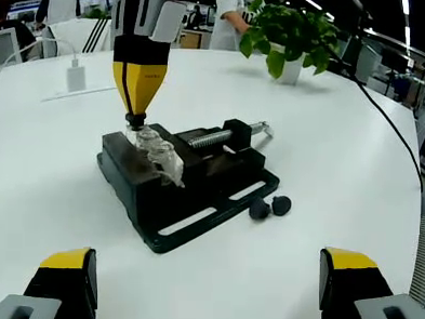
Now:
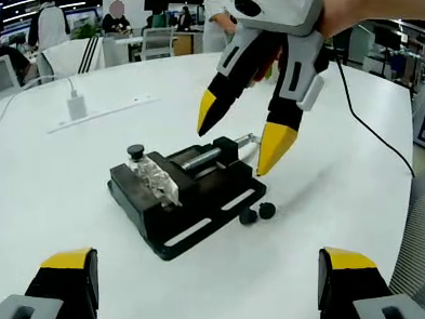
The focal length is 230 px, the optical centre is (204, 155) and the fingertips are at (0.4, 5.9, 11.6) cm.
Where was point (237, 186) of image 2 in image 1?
[247, 175]
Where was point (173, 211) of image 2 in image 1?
[173, 192]
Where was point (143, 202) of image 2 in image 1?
[138, 176]
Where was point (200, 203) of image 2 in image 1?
[205, 188]
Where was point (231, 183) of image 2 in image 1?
[242, 168]
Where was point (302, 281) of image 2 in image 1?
[306, 281]
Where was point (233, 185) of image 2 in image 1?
[243, 172]
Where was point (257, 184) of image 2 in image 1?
[270, 176]
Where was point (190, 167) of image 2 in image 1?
[198, 145]
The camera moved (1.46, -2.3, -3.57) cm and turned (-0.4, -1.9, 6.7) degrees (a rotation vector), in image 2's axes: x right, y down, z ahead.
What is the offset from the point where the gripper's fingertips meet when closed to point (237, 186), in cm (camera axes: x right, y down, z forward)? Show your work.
In image 1: (247, 175)
Lens distortion: small
Corrected for the turn = (247, 175) rotated by (0.4, 1.9, -6.7) degrees = (257, 168)
Shift in x = 257 - 237 = 20 px
Pixels from centre = 257 - 204 = 53 px
Depth = (focal length * move right - pixels from centre * move ahead) / shift = (230 * 1.46 - 53 * (-3.57)) / 20 = (335.8 - (-189.21)) / 20 = 525.01 / 20 = 26.3 cm
Right of the camera = (x - centre x) * depth / focal length = (237 - 204) * 26.3 / 230 = 3.8 cm
Down from the camera = (y - centre y) * depth / focal length = (186 - 155) * 26.3 / 230 = 3.5 cm
Offset = (right, down, depth) - fingertips = (3.8, 3.5, 26.3) - (0.4, 5.9, 11.6) = (3.4, -2.4, 14.7) cm
Between the fingers? no
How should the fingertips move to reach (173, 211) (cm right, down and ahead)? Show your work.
In image 1: (173, 192)
Lens distortion: small
Corrected for the turn = (173, 192) rotated by (0.4, 1.9, -6.7) degrees = (185, 193)
Shift in y = 193 - 211 = -18 px
Pixels from centre = 193 - 155 = 38 px
Depth = (focal length * move down - pixels from centre * move ahead) / shift = (230 * (-2.3) - 38 * (-3.57)) / (-18) = (-529 - (-135.66)) / (-18) = -393.34 / (-18) = 21.9 cm
Right of the camera: about -3.0 cm
Down from the camera: about 5.5 cm
Offset = (right, down, depth) - fingertips = (-3.0, 5.5, 21.9) - (0.4, 5.9, 11.6) = (-3.4, -0.4, 10.3) cm
Between the fingers? no
